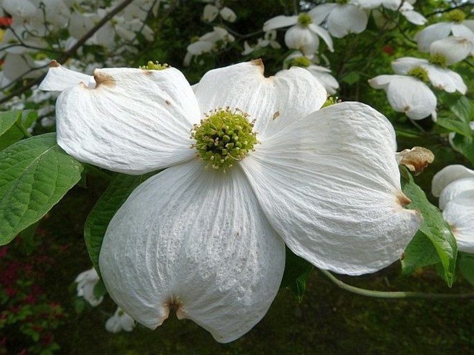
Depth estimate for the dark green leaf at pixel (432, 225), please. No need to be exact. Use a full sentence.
The dark green leaf at pixel (432, 225) appears at a camera distance of 16 cm.
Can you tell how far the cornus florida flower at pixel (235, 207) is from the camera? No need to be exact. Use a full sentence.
The range from the camera to the cornus florida flower at pixel (235, 207) is 15 cm.
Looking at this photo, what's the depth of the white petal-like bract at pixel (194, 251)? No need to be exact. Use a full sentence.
The photo places the white petal-like bract at pixel (194, 251) at a depth of 14 cm.
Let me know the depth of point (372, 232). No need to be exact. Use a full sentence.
Measured from the camera, point (372, 232) is 14 cm away.
